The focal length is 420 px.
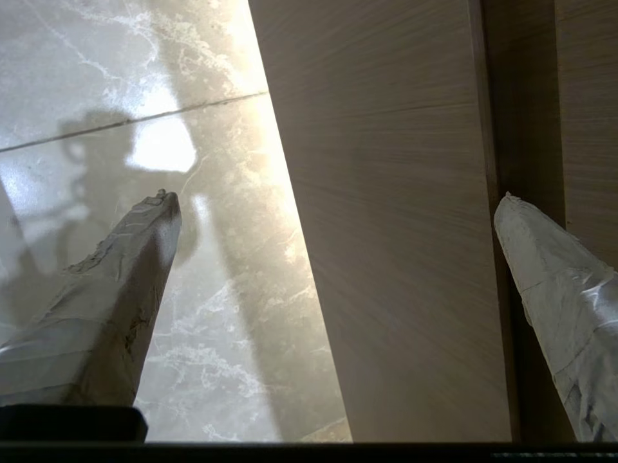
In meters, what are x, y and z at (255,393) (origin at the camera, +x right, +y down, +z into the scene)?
(-0.088, 0.264, 0.671)

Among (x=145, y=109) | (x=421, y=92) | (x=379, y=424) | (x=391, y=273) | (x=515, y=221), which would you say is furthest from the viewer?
(x=145, y=109)

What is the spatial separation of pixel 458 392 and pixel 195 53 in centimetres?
51.0

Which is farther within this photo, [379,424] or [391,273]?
[379,424]

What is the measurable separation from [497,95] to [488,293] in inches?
3.31

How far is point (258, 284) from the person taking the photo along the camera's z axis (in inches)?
24.97

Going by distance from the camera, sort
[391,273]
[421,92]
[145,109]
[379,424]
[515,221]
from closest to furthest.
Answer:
1. [515,221]
2. [421,92]
3. [391,273]
4. [379,424]
5. [145,109]

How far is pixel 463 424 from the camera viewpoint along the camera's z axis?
0.242m

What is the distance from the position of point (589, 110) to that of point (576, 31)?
0.022 m

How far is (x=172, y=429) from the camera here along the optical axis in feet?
2.091

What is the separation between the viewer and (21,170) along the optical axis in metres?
0.500

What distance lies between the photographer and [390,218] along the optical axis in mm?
242

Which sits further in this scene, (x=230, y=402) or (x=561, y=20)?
(x=230, y=402)

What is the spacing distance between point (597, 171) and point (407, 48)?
0.311 feet

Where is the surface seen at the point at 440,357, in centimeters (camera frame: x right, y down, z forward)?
(7.7, 7.4, 24.2)

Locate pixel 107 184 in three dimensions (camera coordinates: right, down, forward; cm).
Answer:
(-26.4, -6.1, 53.7)

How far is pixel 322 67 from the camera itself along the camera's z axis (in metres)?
0.259

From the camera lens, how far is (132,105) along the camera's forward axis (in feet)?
1.741

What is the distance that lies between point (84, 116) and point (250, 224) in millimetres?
257

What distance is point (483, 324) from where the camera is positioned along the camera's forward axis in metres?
0.193

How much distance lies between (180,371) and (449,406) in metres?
0.473

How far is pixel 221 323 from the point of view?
0.626 m

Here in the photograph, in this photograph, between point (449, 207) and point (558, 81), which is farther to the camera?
point (449, 207)
